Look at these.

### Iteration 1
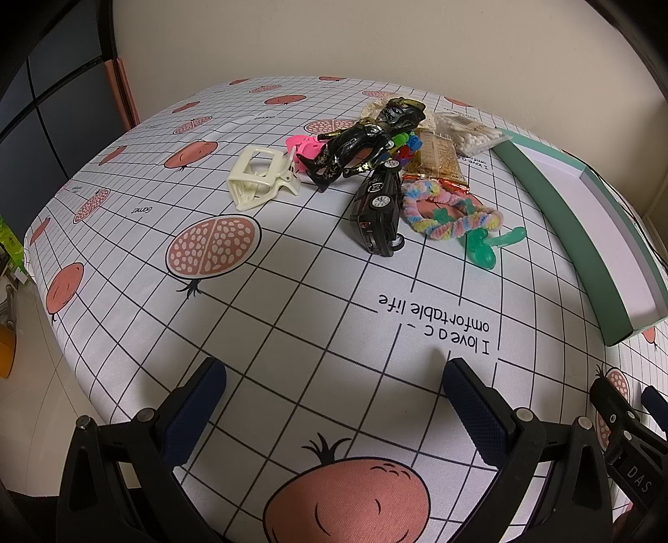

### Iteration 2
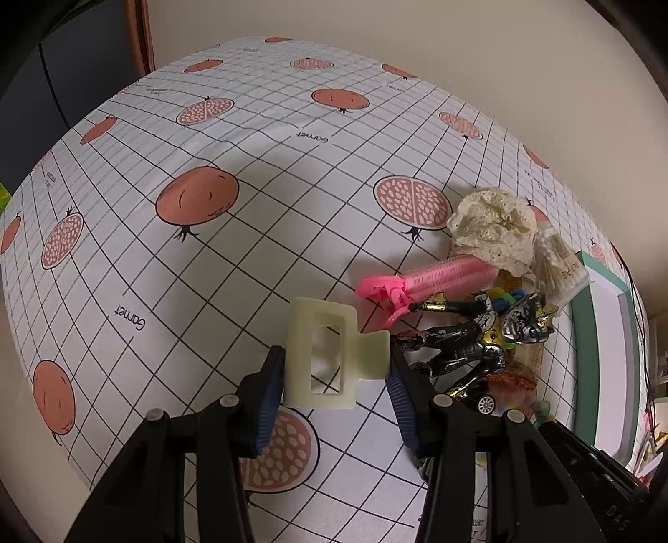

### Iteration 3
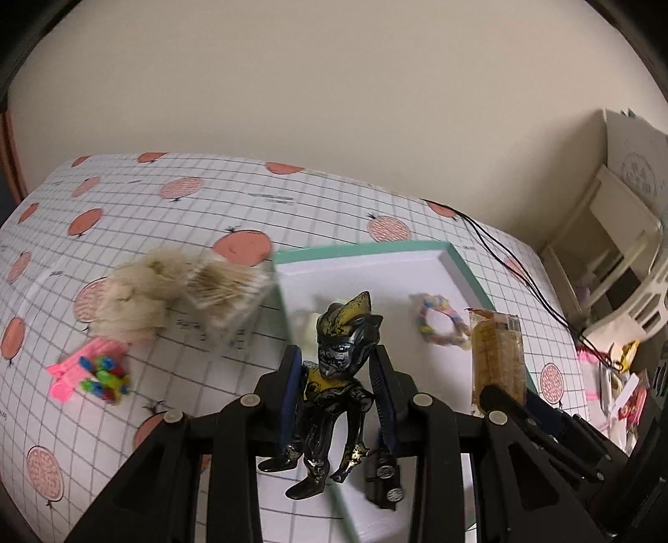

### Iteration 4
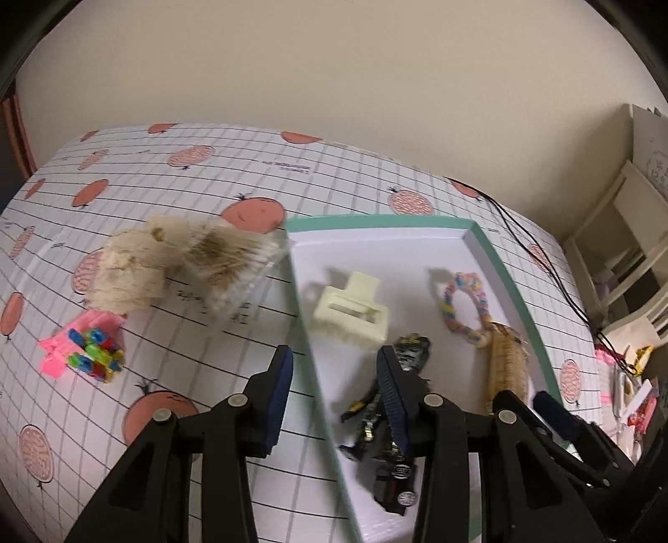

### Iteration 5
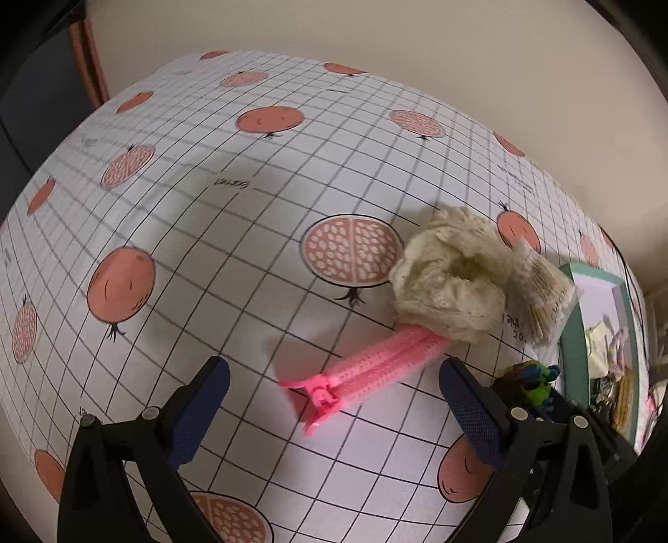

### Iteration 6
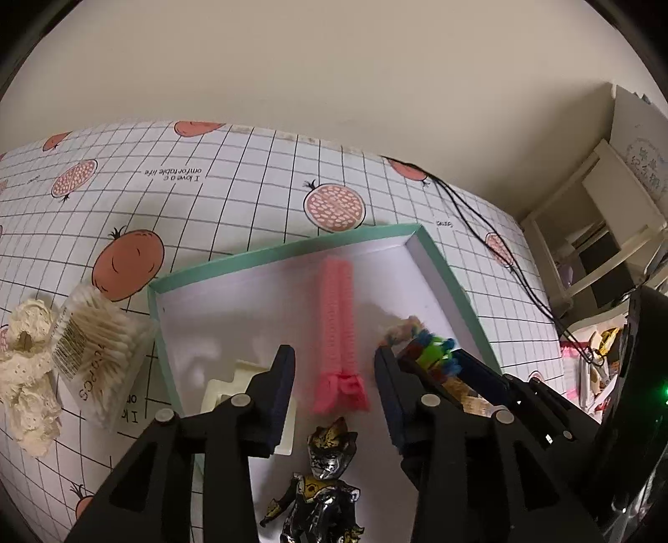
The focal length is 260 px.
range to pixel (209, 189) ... 20.9 cm.
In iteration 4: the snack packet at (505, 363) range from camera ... 18.0 cm.
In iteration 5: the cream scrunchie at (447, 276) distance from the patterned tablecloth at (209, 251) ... 15.3 cm.
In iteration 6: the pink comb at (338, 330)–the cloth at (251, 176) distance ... 17.8 cm.
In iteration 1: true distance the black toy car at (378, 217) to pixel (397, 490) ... 13.1 cm.
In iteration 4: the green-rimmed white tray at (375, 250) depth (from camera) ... 25.1 cm.
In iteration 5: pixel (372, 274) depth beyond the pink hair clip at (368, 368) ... 4.6 cm.
